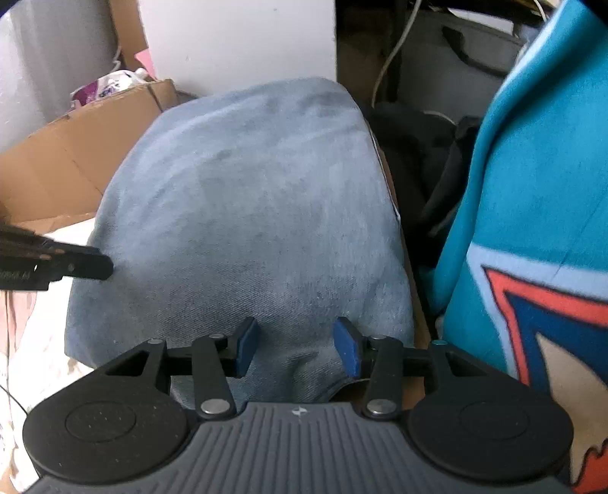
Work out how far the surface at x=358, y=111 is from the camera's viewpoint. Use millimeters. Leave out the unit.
253
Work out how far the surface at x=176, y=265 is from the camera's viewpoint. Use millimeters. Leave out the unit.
179
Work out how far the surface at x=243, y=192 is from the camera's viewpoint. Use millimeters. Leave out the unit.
210
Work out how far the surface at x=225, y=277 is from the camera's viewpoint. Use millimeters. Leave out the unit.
180
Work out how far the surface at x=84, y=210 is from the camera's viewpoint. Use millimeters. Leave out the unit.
431
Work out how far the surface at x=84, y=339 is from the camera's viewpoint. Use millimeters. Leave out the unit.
150
